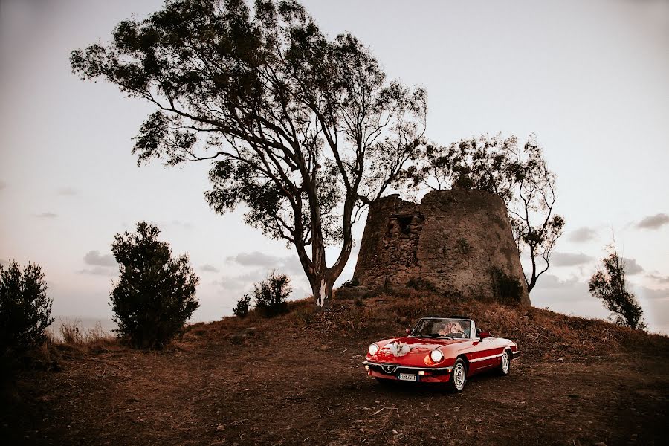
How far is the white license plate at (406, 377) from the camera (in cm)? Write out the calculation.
Endpoints: (397, 376), (417, 378)
Real size ≈ 34.8 cm
Size in the image = √((417 - 397)² + (378 - 376)²) = 20 px
Focal length ≈ 410 px
Distance from the camera = focal length · real size / size in the image = 410 · 34.8 / 20 = 713.4 cm
